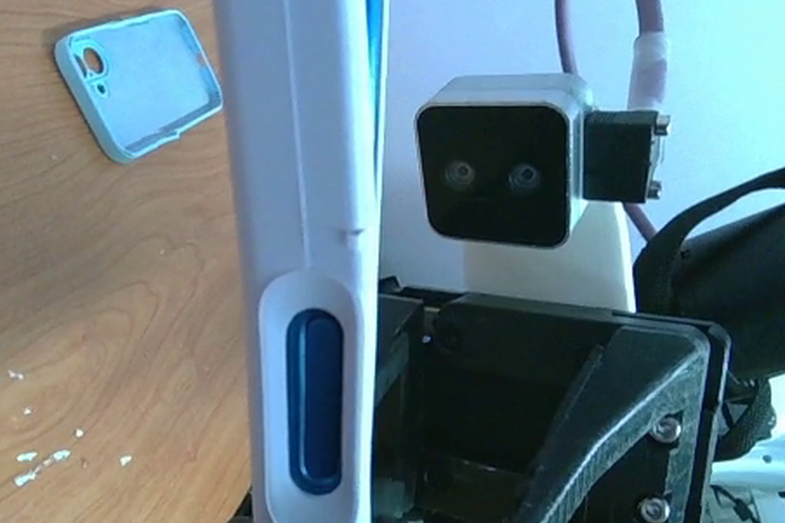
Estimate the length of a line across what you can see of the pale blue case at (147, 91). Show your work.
True size ≈ 8.0 cm
Opposite edges: (112, 21), (171, 139)
Apparent size = √((171 - 112)² + (139 - 21)²) = 132 px
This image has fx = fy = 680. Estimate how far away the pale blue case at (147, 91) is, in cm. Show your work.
Distance from the camera = focal length × true size / apparent size = 680 × 8.0 / 132 = 41.2 cm
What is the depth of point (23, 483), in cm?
28.4
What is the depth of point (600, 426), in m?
0.140
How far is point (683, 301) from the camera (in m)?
0.235
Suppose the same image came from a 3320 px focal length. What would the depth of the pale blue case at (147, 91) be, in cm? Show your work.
Distance from the camera = focal length × true size / apparent size = 3320 × 8.0 / 132 = 201.2 cm
